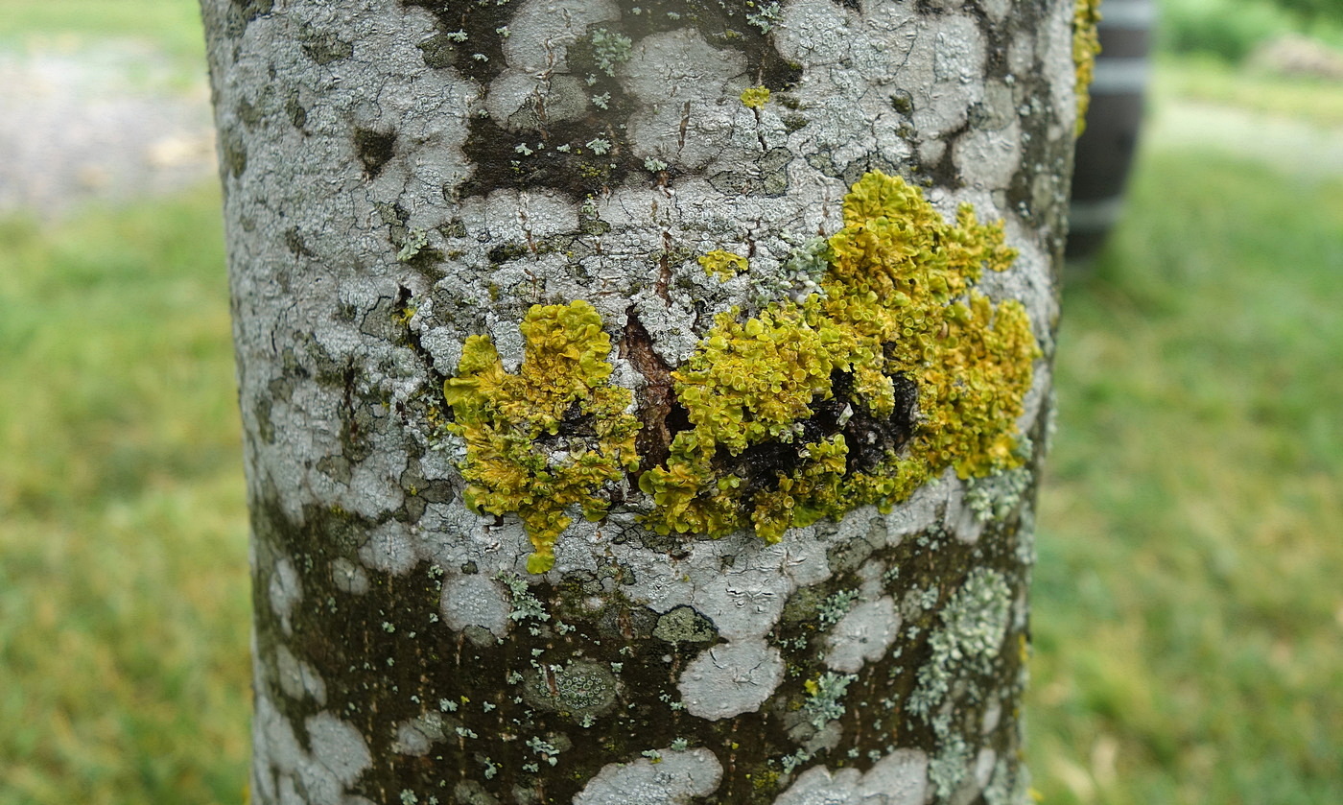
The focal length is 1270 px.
the exposed inner bark at pixel column 651, row 395 major axis length (mm)	35
the green lichen clump at pixel column 771, row 390 long side (mm)	131
the pale grey lichen patch at pixel column 964, row 637 grip opening (mm)	17
